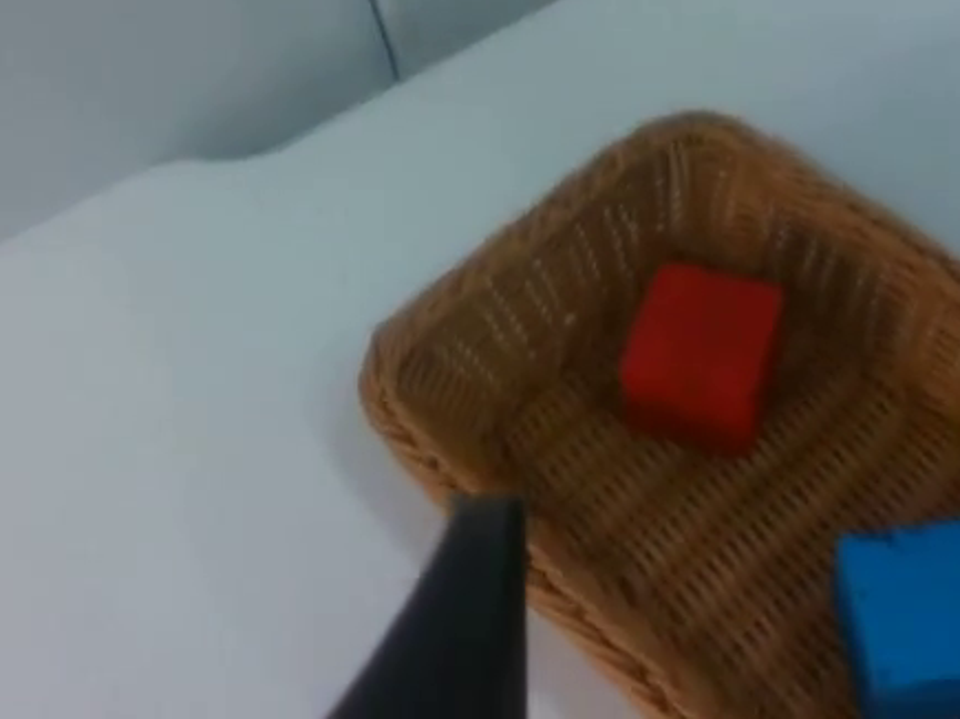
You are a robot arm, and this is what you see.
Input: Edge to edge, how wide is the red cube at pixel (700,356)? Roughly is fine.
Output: ~5cm.
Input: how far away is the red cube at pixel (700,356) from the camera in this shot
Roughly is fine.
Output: ~48cm.
